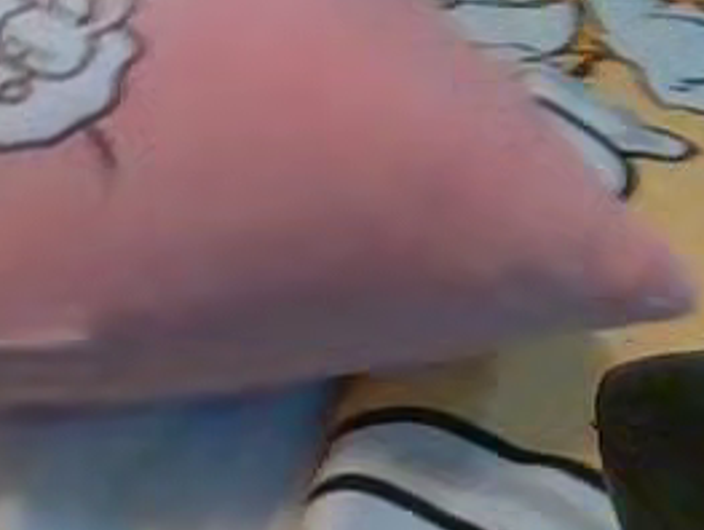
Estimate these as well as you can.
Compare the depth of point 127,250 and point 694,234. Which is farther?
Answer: The farther one is point 694,234.
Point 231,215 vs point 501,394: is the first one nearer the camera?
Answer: Yes
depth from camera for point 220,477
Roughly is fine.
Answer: 14in.
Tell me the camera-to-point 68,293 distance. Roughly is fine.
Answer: Roughly 12in.
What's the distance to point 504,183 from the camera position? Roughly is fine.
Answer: Looks like 13in.
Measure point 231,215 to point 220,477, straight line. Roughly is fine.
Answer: It's about 4in.
